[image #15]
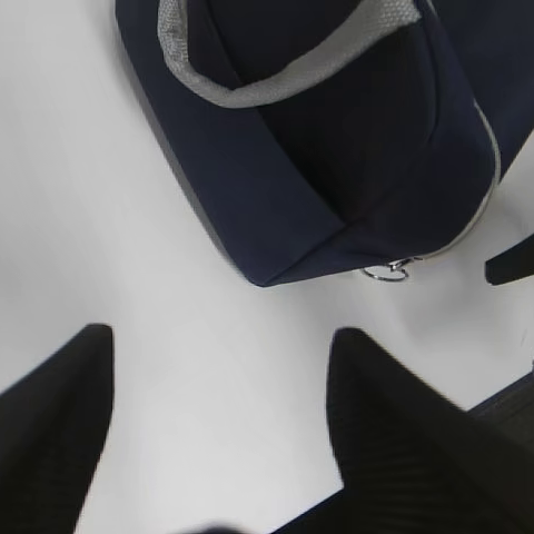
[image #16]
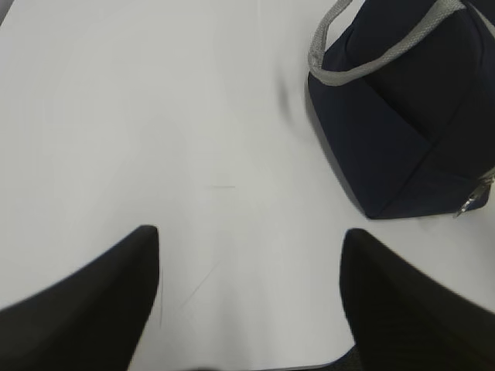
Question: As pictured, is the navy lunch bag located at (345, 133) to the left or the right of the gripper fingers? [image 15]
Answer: right

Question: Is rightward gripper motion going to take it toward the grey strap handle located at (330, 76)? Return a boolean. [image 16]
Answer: true

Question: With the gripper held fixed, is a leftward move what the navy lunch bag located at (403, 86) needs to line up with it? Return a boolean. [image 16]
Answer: true

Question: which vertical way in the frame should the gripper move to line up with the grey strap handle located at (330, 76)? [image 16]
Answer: up

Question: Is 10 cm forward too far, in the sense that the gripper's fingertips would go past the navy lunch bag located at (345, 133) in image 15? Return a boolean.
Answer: false

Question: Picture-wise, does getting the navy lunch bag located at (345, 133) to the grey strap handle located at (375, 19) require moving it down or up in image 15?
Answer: up

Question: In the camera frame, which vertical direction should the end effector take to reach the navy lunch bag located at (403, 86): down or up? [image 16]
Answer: up

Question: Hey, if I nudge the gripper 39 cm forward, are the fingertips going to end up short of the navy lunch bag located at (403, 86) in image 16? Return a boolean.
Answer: false

